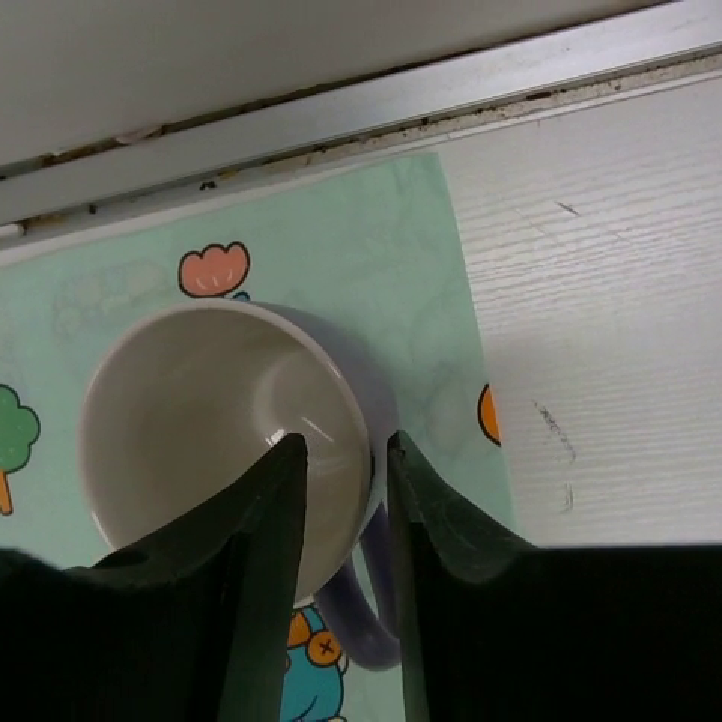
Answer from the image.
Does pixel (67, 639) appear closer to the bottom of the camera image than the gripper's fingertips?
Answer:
yes
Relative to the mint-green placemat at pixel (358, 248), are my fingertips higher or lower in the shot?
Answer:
lower
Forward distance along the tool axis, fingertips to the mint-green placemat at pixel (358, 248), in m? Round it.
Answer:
0.11
